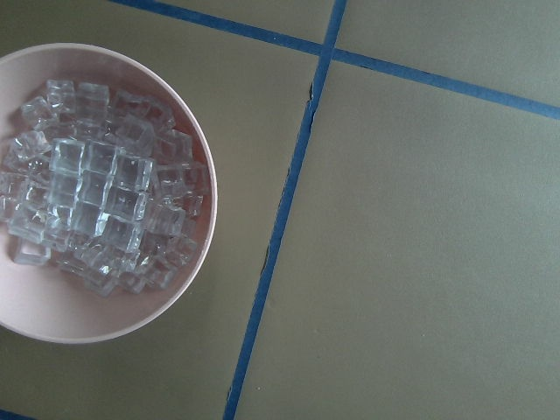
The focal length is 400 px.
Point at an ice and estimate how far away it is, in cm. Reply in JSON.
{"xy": [31, 254], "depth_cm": 32.2}
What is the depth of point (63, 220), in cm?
31.4
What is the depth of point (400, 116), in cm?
35.7
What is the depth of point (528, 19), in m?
0.350
